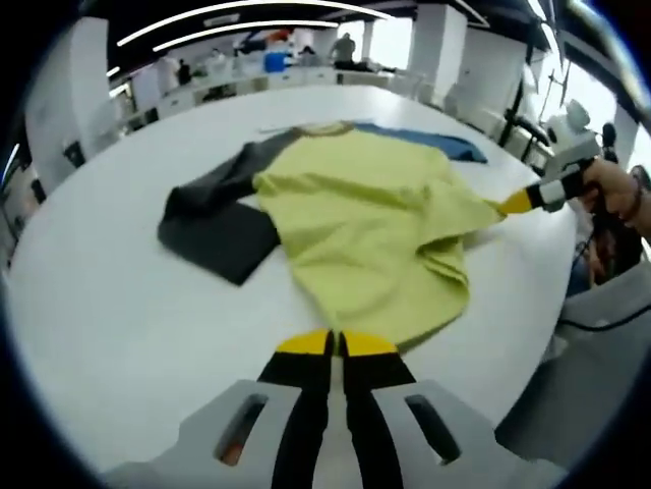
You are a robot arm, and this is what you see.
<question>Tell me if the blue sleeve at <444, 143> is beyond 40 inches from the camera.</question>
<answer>no</answer>
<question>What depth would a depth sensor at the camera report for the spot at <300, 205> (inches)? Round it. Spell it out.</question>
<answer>nine inches</answer>
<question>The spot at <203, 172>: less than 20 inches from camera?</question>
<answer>yes</answer>
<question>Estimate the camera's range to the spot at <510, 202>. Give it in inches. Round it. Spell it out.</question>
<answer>eight inches</answer>
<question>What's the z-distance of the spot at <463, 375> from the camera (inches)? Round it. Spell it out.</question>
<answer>five inches</answer>
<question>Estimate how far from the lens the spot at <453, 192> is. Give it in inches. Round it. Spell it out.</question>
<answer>nine inches</answer>
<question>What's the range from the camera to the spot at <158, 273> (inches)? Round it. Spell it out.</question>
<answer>seven inches</answer>
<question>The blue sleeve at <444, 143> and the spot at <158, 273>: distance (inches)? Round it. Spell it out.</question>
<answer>twenty-three inches</answer>
